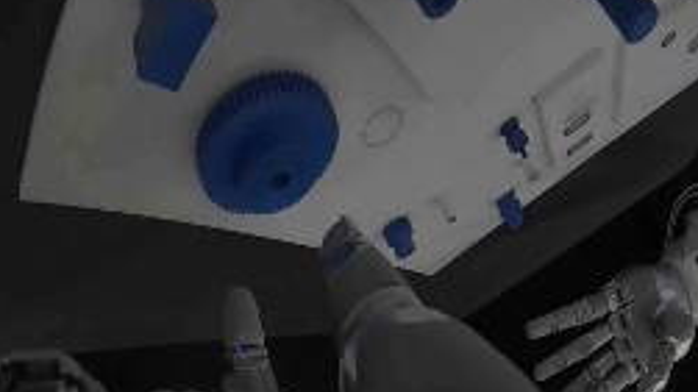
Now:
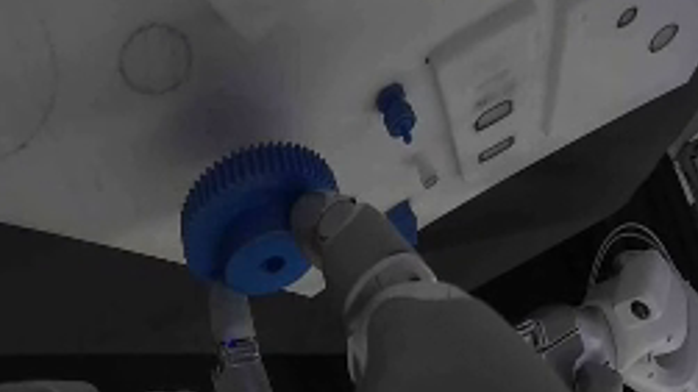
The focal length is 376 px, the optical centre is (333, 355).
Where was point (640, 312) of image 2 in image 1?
out of view
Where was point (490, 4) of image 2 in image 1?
[574, 57]
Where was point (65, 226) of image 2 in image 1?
[289, 233]
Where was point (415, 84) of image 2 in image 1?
[525, 115]
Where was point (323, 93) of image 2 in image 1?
[470, 130]
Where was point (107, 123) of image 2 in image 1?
[342, 163]
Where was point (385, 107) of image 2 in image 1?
[507, 133]
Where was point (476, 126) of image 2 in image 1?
[565, 133]
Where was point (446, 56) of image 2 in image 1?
[546, 95]
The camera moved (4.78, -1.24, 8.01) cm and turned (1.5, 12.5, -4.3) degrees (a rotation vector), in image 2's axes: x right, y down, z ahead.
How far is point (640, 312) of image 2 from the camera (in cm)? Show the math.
Same point in image 1: out of view, so can't triangulate
Depth by eye: about 26.6 cm
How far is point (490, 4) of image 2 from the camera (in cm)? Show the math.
Same point in image 1: (574, 57)
Lens distortion: too large to triangulate
Depth by eye: about 11.8 cm
